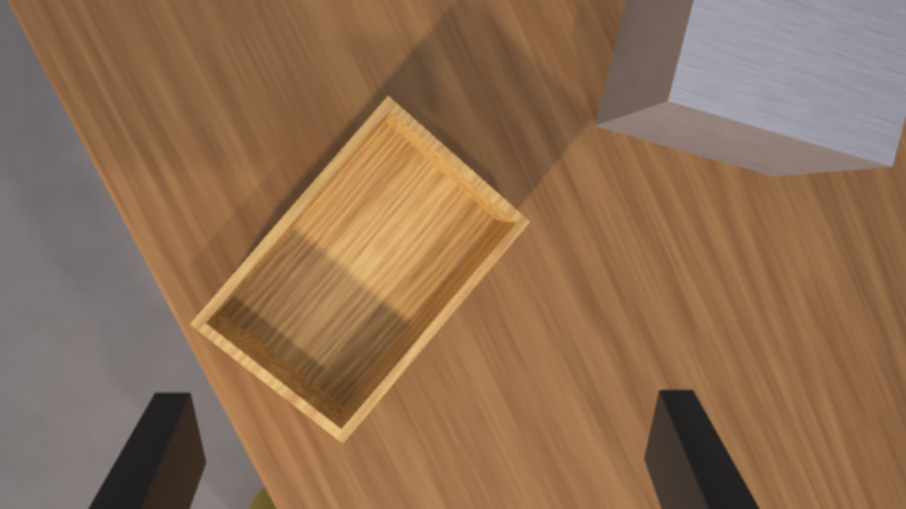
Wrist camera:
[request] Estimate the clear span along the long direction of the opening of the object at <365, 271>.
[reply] about 0.091 m
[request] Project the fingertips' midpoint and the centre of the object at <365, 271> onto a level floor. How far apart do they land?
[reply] about 0.017 m
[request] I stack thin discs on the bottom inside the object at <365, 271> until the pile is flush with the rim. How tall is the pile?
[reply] about 0.029 m
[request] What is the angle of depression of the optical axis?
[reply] about 81 degrees
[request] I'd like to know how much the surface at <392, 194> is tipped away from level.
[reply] about 0 degrees
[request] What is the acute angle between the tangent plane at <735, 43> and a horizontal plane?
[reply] about 0 degrees
